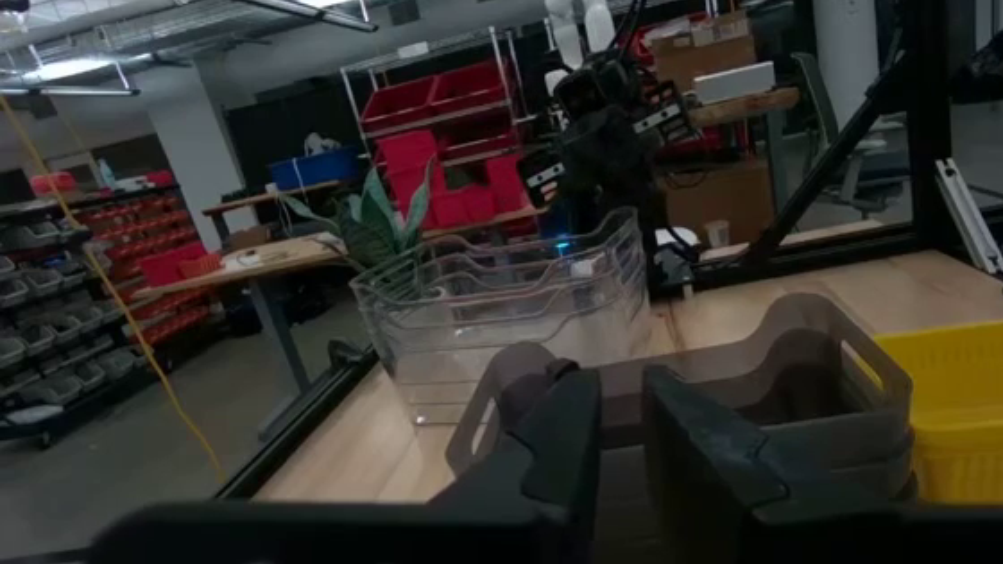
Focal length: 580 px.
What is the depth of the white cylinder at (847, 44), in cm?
380.6
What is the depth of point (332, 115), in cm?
468.1
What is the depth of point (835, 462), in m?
0.221
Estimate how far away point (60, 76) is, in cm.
439.4
